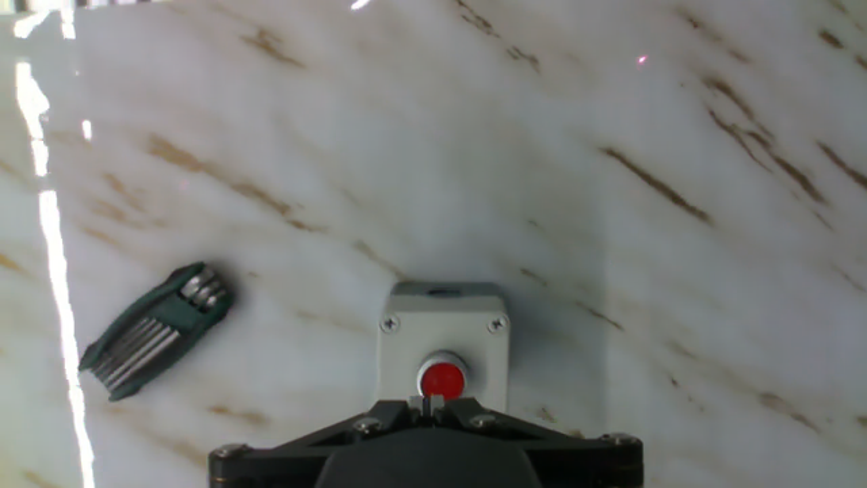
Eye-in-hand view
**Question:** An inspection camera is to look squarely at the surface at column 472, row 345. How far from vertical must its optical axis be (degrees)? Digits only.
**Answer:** 4

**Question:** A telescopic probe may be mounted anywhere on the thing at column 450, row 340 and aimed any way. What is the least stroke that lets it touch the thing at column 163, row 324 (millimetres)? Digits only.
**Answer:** 107

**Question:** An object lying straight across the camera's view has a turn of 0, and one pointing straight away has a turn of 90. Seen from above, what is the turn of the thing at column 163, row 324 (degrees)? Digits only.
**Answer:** 43

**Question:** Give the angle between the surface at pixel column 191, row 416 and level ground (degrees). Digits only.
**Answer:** 0

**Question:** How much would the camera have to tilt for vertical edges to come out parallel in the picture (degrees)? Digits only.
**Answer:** 81

